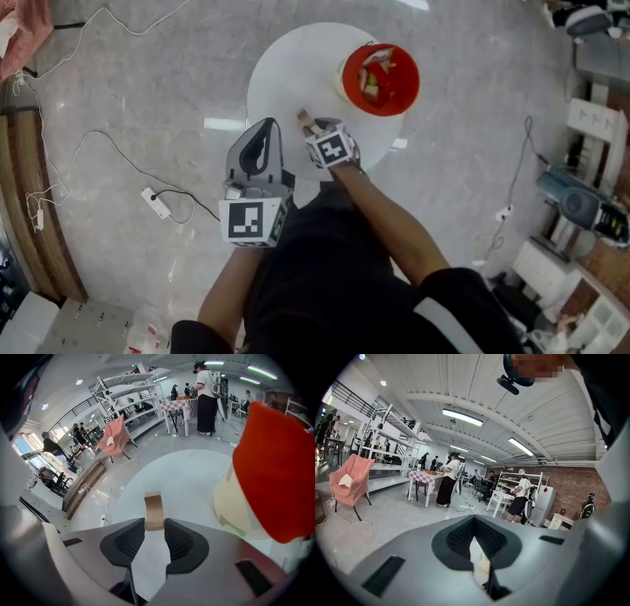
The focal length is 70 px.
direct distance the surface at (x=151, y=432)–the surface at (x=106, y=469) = 1.63 m.
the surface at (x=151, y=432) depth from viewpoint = 1.98 m.
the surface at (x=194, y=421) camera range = 1.79 m.
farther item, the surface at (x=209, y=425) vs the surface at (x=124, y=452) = The surface at (x=124, y=452).
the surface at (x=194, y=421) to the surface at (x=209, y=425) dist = 1.02 m.
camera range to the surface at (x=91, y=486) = 1.43 m.
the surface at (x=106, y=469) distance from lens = 1.64 m.
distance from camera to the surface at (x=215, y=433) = 1.24 m.
